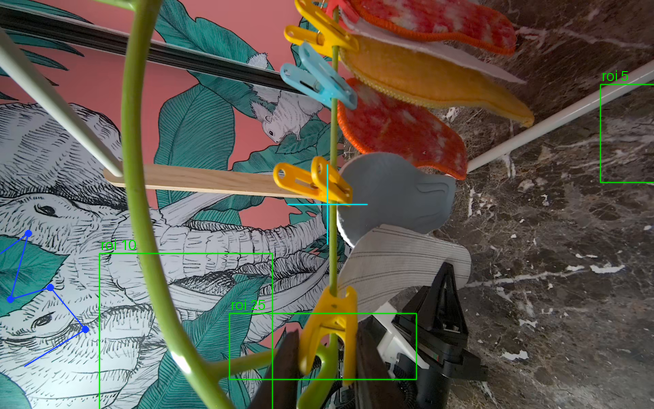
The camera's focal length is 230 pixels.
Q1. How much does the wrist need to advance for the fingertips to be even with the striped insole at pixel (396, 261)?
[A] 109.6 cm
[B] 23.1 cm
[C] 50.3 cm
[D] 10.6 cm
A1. D

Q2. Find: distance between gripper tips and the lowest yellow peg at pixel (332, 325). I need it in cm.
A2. 1.2 cm

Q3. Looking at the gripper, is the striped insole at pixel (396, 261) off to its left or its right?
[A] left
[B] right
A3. B

